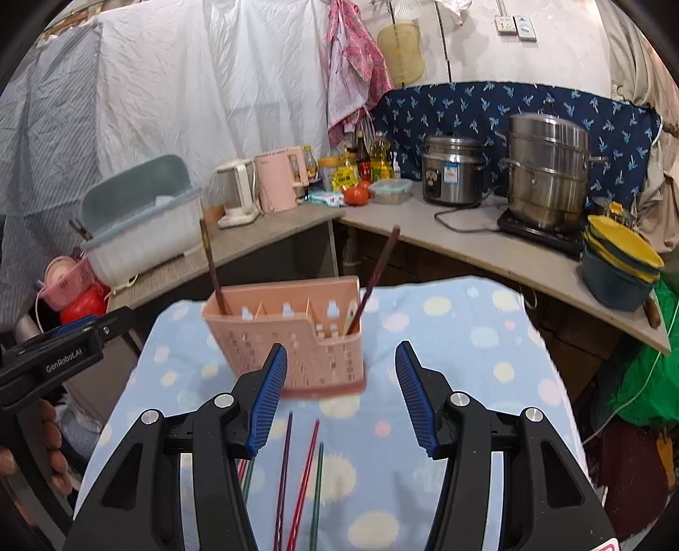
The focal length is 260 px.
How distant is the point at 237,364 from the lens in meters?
0.314

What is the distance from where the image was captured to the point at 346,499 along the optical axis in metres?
0.213

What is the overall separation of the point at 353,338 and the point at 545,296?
1.903 feet

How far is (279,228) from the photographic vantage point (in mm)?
781

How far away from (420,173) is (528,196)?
801 millimetres

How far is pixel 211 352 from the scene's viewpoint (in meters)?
0.416

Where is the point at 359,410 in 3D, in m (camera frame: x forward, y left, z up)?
(0.310, -0.023, -0.161)

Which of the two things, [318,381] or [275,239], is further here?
[275,239]

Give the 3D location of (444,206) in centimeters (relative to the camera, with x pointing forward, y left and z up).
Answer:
(89.3, -38.3, 29.2)

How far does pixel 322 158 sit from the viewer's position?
107.7cm

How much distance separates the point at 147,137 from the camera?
62.2 centimetres

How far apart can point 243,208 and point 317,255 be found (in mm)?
352

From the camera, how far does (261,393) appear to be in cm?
8.2

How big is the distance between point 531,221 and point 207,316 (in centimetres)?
79.3

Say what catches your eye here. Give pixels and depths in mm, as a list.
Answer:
- holder (293,335): 272 mm

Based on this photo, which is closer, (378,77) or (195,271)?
(195,271)

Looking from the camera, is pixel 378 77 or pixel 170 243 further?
pixel 378 77

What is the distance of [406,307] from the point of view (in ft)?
1.511
